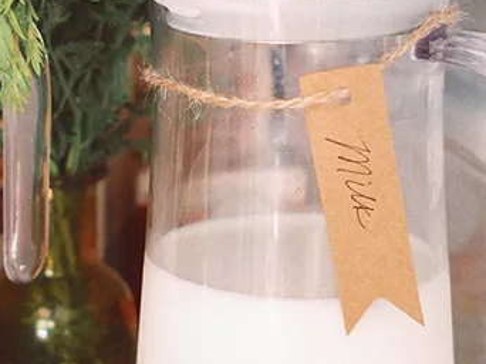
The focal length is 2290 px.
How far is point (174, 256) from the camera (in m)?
0.660
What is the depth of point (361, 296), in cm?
63.0
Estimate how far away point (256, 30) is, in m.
0.631
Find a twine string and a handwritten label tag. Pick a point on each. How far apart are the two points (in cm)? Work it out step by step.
Twine string: at (299, 100), depth ≈ 62.4 cm
Handwritten label tag: at (363, 192), depth ≈ 62.7 cm
Offset across the image ≈ 3.1 cm
Depth offset = 62.7 - 62.4 = 0.3 cm
Straight-line distance = √(offset across the image² + depth offset²) = √(3.1² + 0.3²) = 3.1 cm
